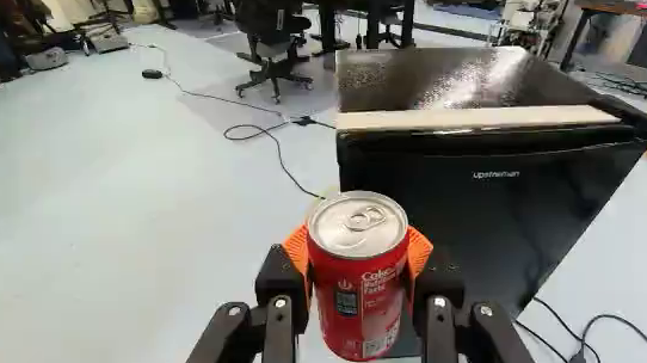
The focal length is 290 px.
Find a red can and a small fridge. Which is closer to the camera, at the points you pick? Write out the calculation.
Red can: pixel (359, 227), depth ≈ 16.8 cm
Small fridge: pixel (503, 155), depth ≈ 41.2 cm
Compare the depths: 16.8 < 41.2
Closer to the camera: red can
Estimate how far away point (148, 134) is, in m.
1.925
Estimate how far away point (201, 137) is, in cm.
189.2
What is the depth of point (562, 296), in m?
1.062
